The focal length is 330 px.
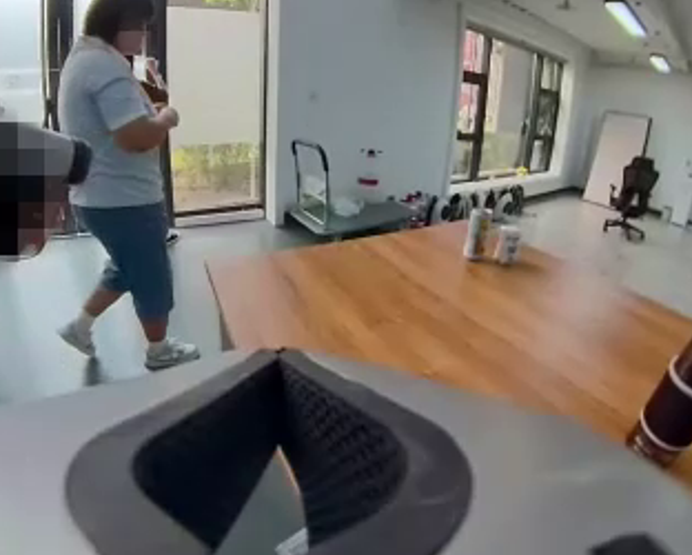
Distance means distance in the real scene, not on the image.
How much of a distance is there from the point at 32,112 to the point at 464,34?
4520 mm

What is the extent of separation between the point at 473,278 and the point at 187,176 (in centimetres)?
265.8

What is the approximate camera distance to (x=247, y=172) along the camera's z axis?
299.1 cm

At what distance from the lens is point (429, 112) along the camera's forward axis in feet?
11.37

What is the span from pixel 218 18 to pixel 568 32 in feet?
18.04

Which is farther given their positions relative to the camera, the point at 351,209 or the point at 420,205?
the point at 420,205

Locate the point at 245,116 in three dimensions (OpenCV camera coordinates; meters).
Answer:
(-0.899, -1.451, 2.705)

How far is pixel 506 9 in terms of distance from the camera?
11.348 ft

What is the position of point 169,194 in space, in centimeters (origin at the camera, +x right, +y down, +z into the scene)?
(-154.1, -68.5, 260.6)

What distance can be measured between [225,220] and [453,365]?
9.333 ft

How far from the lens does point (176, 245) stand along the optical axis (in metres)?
2.54

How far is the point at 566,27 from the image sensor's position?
13.008ft

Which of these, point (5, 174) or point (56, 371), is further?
point (56, 371)

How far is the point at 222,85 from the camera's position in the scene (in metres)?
2.45

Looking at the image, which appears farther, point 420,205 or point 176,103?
point 420,205

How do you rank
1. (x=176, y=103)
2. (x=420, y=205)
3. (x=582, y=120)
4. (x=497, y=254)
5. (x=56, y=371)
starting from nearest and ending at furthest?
(x=497, y=254) < (x=56, y=371) < (x=176, y=103) < (x=420, y=205) < (x=582, y=120)

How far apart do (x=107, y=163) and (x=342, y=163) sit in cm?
253.1

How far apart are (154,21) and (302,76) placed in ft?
4.47

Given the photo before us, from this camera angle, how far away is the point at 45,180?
114 mm

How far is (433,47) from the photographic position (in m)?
3.12

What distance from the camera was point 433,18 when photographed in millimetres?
2953

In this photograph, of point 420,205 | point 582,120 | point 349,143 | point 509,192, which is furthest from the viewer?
point 582,120

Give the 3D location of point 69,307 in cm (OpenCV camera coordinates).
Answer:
(-167.5, 28.2, 169.0)
